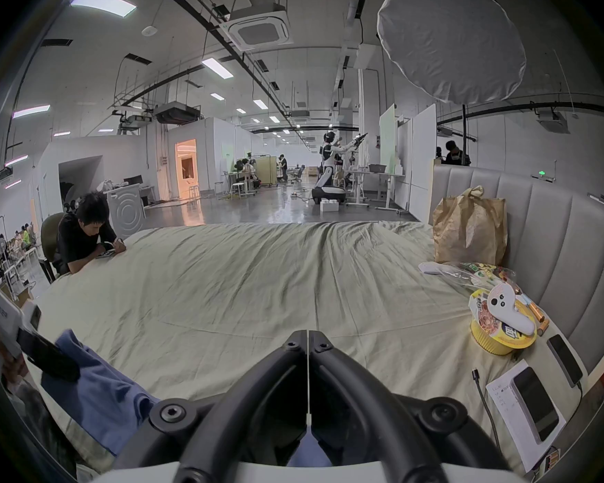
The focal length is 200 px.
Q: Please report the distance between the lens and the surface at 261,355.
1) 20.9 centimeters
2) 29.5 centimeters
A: 2) 29.5 centimeters
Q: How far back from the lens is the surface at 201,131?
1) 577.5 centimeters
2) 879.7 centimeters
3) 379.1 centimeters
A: 1) 577.5 centimeters
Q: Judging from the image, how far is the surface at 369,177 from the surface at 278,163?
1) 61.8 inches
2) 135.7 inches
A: 2) 135.7 inches
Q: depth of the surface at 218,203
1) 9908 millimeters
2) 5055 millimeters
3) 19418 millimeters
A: 2) 5055 millimeters
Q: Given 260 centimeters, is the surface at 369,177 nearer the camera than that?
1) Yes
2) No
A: 2) No
